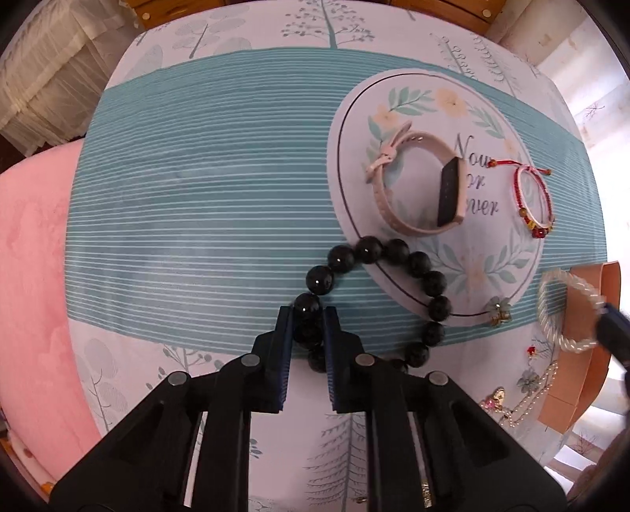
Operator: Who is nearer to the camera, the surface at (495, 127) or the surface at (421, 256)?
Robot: surface at (421, 256)
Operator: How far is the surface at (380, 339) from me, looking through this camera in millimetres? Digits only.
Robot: 123
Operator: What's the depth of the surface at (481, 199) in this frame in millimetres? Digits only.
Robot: 135
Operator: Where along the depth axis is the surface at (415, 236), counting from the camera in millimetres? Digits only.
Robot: 130
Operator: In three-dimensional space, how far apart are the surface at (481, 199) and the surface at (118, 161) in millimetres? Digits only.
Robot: 267
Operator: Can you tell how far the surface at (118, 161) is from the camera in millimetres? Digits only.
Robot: 133
